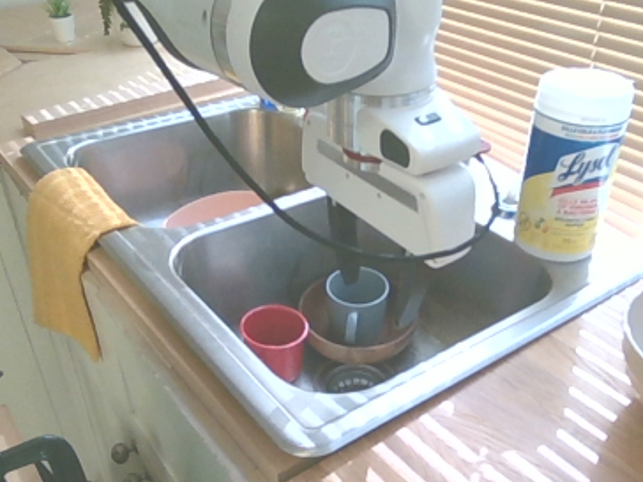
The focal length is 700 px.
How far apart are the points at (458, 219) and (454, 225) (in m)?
0.005
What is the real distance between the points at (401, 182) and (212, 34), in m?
0.180
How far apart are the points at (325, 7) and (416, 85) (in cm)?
11.5
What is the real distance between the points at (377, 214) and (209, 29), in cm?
20.5
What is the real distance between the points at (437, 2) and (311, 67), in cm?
12.0
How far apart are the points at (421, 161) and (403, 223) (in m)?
0.075
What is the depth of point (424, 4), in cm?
47.9
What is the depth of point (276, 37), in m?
0.418
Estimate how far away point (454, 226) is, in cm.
52.7
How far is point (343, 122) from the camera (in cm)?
53.4
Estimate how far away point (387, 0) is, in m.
0.442
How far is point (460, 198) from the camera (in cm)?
52.0
